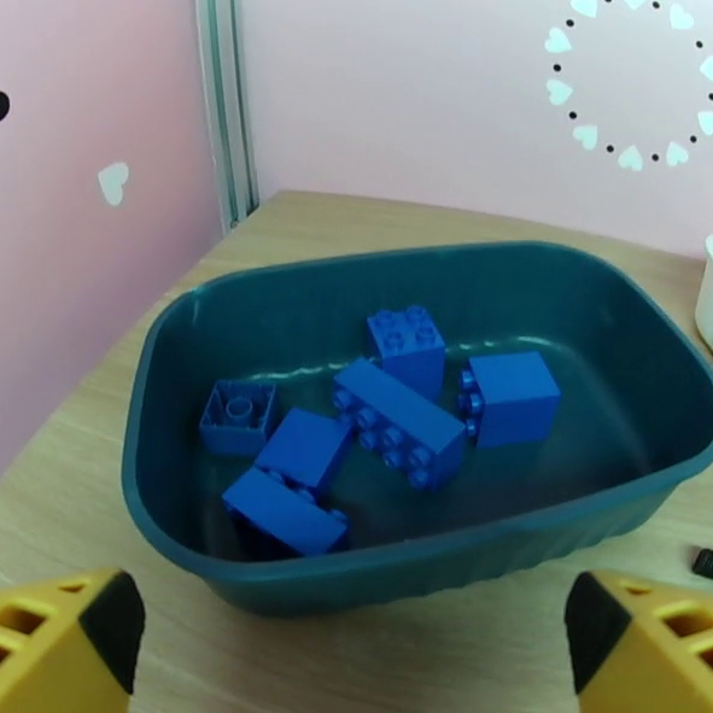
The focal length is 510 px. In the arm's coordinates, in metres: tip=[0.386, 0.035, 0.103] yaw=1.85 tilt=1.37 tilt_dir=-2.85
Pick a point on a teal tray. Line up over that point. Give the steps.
Teal tray: pixel (407, 566)
Where the gripper would land: (364, 698)
Offset right in the image ≈ 0.013 m
Offset up in the image ≈ 0.026 m
Image right, in the arm's axes = (cos(yaw), sin(yaw)) = (cos(1.85), sin(1.85)) = (-0.276, 0.961)
Image up, in the arm's axes = (-sin(yaw), cos(yaw)) = (-0.961, -0.276)
Move = offset right × image right + offset up × image up = 0.013 × (-0.276, 0.961) + 0.026 × (-0.961, -0.276) = (-0.029, 0.005) m
Target = tip + move = (0.386, 0.035) + (-0.029, 0.005) = (0.357, 0.040) m
Distance to move = √((-0.029)² + 0.005²) = 0.029 m
Lined up before the move (within 0.02 m)? 0.029 ≥ 0.02, so no
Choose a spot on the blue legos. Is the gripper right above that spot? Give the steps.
Blue legos: pixel (401, 420)
Where the gripper would land: (364, 698)
Offset right in the image ≈ 0.018 m
Offset up in the image ≈ 0.108 m
Image right, in the arm's axes = (cos(yaw), sin(yaw)) = (cos(1.85), sin(1.85)) = (-0.276, 0.961)
Image up, in the arm's axes = (-sin(yaw), cos(yaw)) = (-0.961, -0.276)
Move = offset right × image right + offset up × image up = 0.018 × (-0.276, 0.961) + 0.108 × (-0.961, -0.276) = (-0.109, -0.013) m
Target = tip + move = (0.386, 0.035) + (-0.109, -0.013) = (0.277, 0.022) m
Distance to move = √((-0.109)² + (-0.013)²) = 0.110 m
Lined up (within 0.02 m)? 0.110 ≥ 0.02, so no
